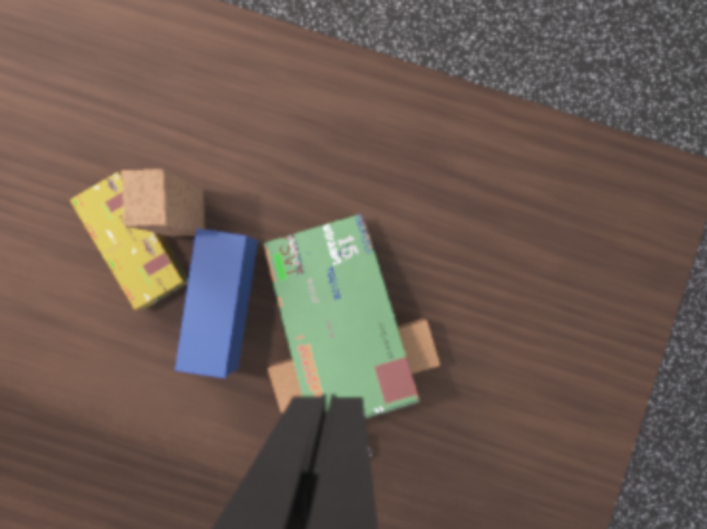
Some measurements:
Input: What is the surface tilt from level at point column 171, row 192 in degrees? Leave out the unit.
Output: 88
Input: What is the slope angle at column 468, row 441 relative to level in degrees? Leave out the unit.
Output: 0
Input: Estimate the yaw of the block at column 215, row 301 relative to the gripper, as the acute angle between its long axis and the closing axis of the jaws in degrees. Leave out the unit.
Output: 82
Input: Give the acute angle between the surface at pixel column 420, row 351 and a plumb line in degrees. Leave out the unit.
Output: 90
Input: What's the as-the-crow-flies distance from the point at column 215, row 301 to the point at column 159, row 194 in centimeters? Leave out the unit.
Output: 9
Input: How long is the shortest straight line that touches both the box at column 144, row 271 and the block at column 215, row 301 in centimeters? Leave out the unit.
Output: 1
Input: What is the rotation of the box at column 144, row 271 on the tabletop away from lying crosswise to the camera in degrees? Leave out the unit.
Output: 60
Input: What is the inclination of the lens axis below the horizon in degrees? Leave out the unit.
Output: 88
